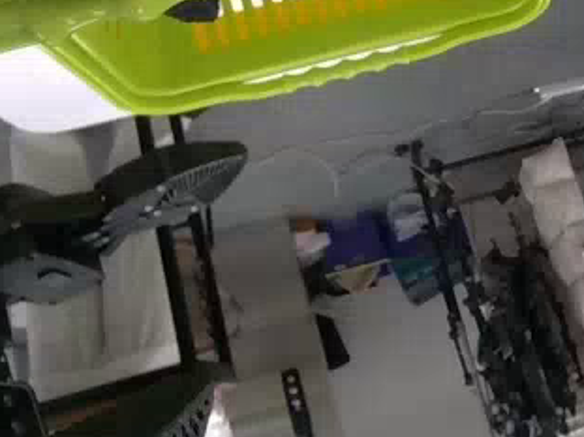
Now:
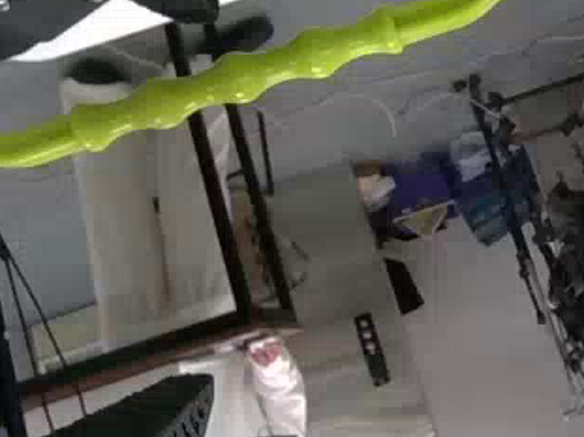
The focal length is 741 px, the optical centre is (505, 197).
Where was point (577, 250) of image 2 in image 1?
[507, 314]
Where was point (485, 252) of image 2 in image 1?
[415, 311]
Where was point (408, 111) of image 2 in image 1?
[349, 172]
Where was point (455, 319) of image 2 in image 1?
[381, 378]
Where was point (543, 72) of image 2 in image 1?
[483, 141]
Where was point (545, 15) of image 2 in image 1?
[488, 90]
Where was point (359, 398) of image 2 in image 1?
out of view
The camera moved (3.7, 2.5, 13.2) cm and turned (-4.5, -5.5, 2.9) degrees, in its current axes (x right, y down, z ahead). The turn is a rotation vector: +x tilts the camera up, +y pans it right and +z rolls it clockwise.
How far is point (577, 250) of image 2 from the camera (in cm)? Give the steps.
Same point in image 1: (507, 314)
Lens distortion: small
Corrected for the turn = (507, 314) rotated by (4.5, 5.5, -2.9) degrees = (582, 253)
Parallax in x = 582 − 577 = 5 px, too small to triangulate
Estimated depth ≈ 309.4 cm
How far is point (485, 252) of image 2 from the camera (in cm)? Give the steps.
Same point in image 1: (415, 311)
Lens distortion: small
Corrected for the turn = (415, 311) rotated by (4.5, 5.5, -2.9) degrees = (491, 254)
Parallax in x = 491 − 485 = 6 px, too small to triangulate
Estimated depth ≈ 506.6 cm
